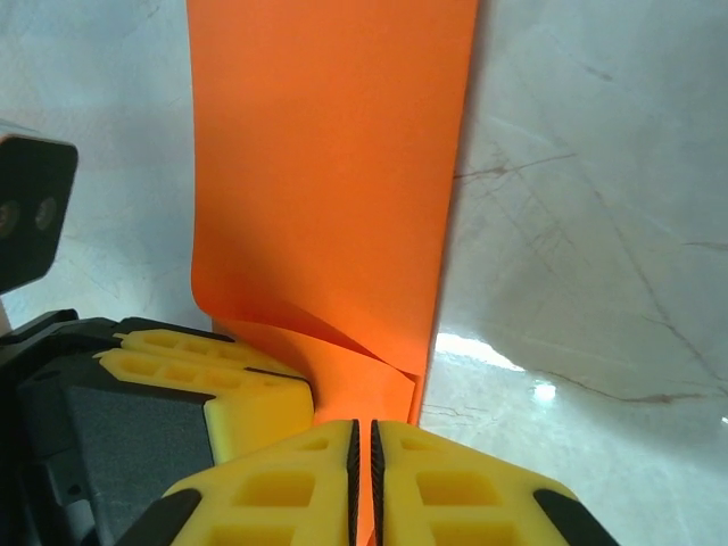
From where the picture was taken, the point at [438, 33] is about 9.0 centimetres away.
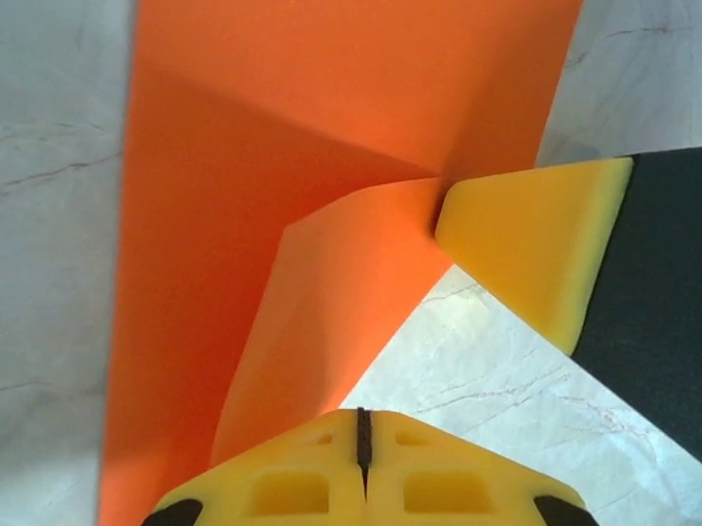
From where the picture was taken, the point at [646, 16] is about 13.5 centimetres away.
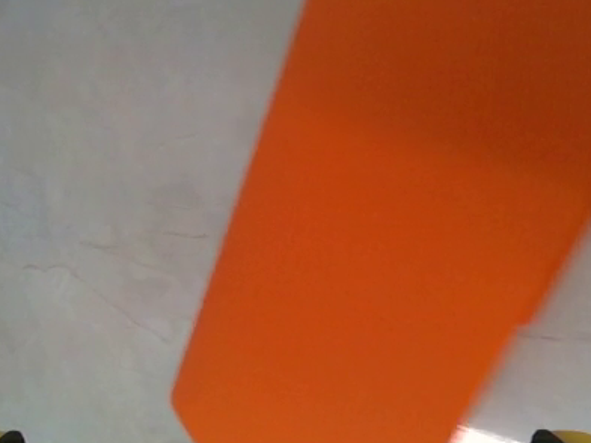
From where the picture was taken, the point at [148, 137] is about 21.1 centimetres away.
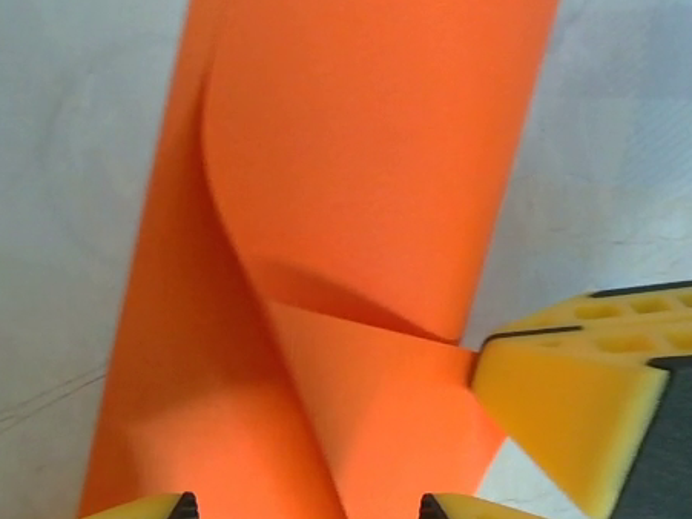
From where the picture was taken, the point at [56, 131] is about 7.4 centimetres away.
